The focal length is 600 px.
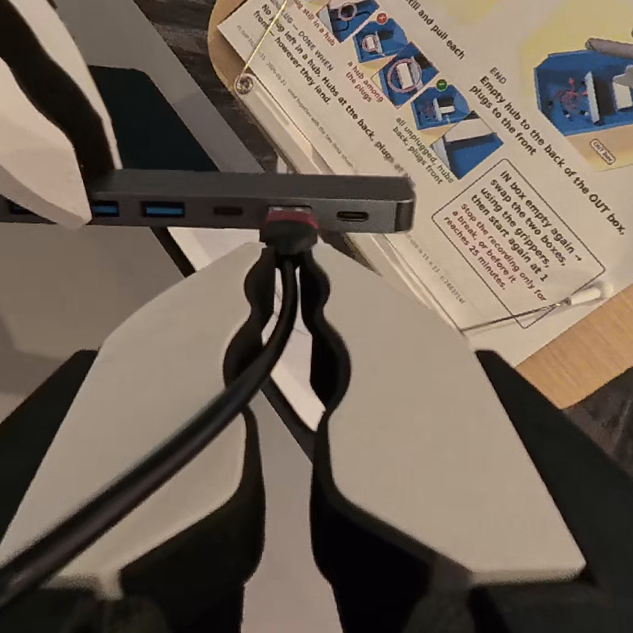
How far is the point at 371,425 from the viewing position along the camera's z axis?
8.4 cm

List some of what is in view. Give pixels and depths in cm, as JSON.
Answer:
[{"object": "hub", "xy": [199, 205], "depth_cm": 16.9}, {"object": "red-collared plug", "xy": [284, 224], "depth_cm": 14.9}]

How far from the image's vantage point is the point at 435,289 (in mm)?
351

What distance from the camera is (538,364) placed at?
34.0 cm

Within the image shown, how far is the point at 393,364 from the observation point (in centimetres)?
9.4

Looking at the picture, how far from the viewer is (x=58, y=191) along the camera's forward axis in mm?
154

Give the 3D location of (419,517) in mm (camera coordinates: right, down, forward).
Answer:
(12, 23, 72)

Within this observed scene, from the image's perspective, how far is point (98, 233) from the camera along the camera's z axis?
0.419 meters

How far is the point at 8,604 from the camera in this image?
6.3cm

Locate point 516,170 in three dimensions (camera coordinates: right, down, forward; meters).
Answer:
(0.112, -0.084, 0.338)

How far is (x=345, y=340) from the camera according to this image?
0.325 ft
